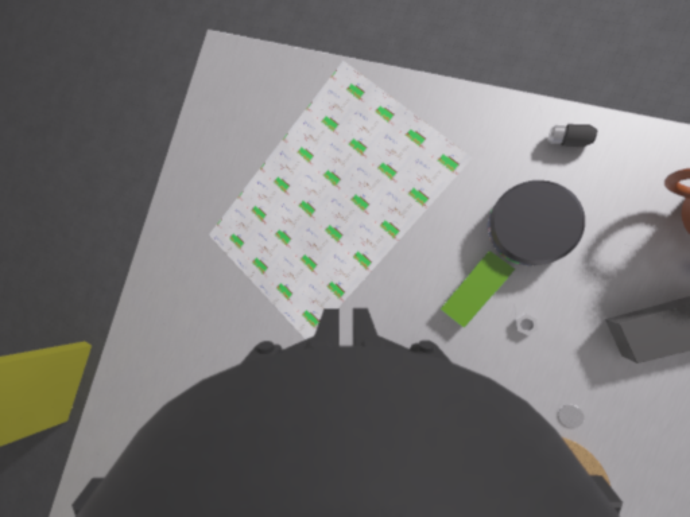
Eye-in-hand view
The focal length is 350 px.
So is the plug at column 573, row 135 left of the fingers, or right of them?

That's right.

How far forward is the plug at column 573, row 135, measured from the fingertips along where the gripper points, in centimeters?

Estimated 25.4 cm.

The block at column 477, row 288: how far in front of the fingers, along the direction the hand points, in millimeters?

227 mm ahead.

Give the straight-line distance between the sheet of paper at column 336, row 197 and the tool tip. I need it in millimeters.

Around 330 mm, I'd say.

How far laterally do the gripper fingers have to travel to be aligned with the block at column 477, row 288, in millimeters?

141 mm right.

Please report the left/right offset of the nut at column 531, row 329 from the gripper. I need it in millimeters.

My estimate is 194 mm right.

